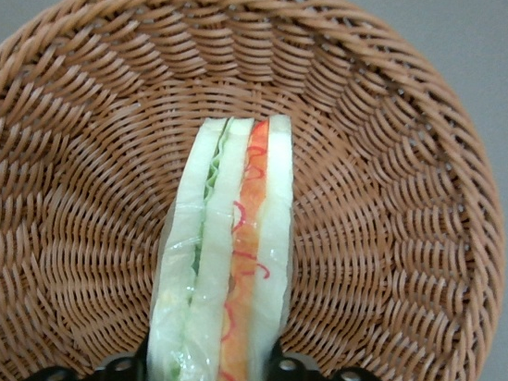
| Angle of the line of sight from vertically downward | 5 deg |
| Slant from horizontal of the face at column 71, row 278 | 2 deg |
